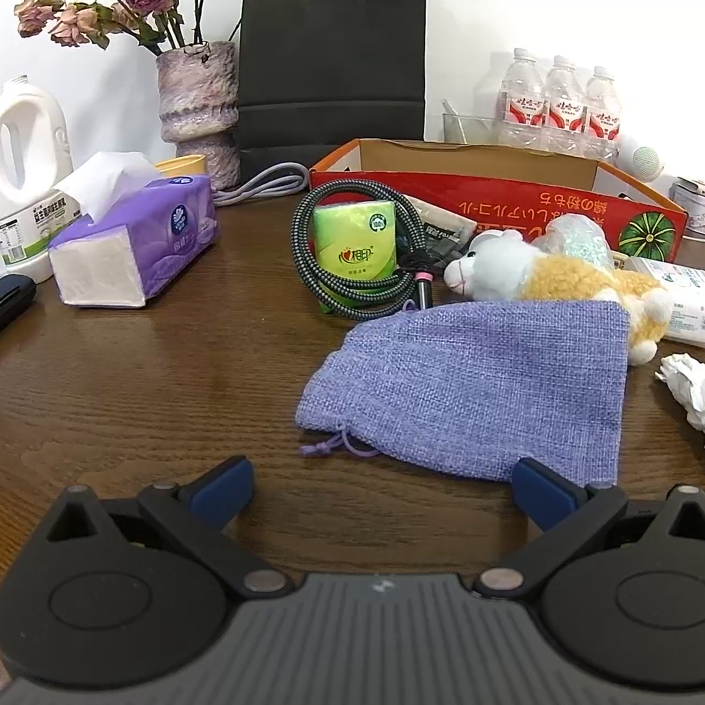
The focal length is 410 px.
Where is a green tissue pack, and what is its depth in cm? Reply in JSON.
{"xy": [355, 244], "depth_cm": 23.6}
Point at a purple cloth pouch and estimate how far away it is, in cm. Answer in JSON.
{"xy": [474, 391], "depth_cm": 17.6}
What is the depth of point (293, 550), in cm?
13.3
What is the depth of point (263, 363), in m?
0.218
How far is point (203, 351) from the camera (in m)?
0.226
